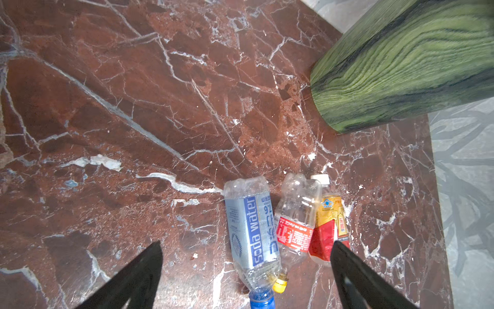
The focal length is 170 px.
tool tip to the blue-labelled bottle along axis (millimeters) = 108
the yellow cap along-axis distance ahead of gripper (millimeters) = 79
the red label at (294, 234) fingertip range (millimeters) = 170
TCP correction for the yellow cap (millimeters; count right and up as positive) = 51, -177
the blue-labelled bottle horizontal offset from tool tip (millimeters; count right as positive) = 5
